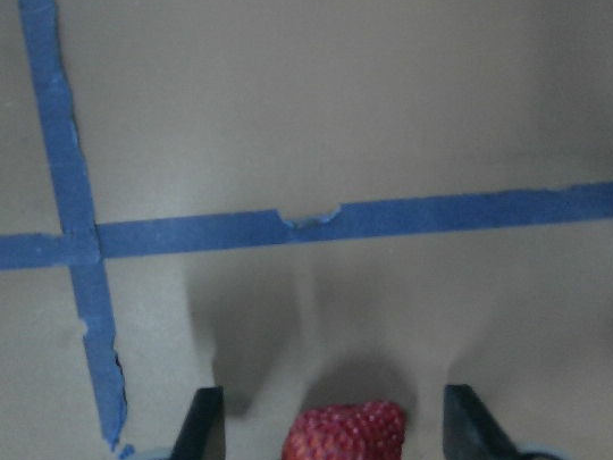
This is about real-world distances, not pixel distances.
From point x=248, y=269 to point x=576, y=300 it is 3.5 inches.
From point x=597, y=279 to point x=565, y=176 it is 1.2 inches.
From point x=211, y=127 to point x=241, y=399 it is 3.1 inches.
The z-distance from the camera to point x=597, y=279 is 5.7 inches.
The distance between the camera and point x=248, y=269 comes out to 5.7 inches.
The distance from the camera to point x=565, y=176 is 5.4 inches.
Point x=576, y=300 sits 5.7 inches from the camera.
Point x=241, y=399 sits 6.1 inches from the camera.
